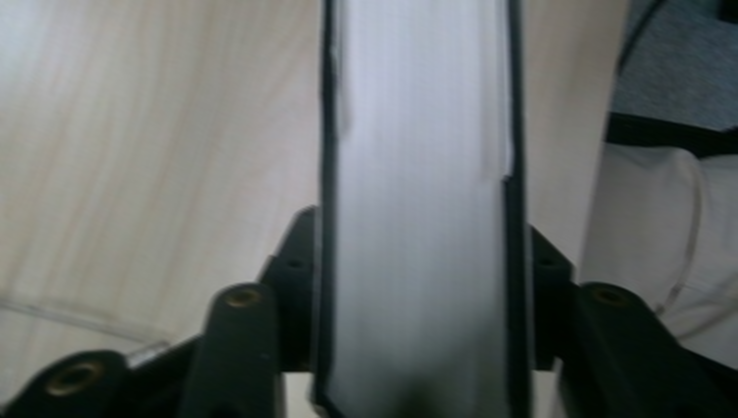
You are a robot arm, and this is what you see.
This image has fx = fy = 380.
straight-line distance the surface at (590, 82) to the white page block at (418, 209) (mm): 292
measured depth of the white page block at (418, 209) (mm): 75
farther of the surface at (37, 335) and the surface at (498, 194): surface at (37, 335)
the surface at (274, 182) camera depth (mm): 286
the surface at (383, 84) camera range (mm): 77
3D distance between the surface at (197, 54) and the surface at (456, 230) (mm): 301
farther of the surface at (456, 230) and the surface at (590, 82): surface at (590, 82)
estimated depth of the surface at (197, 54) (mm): 300
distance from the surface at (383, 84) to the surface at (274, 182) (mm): 222
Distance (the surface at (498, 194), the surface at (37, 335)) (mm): 341
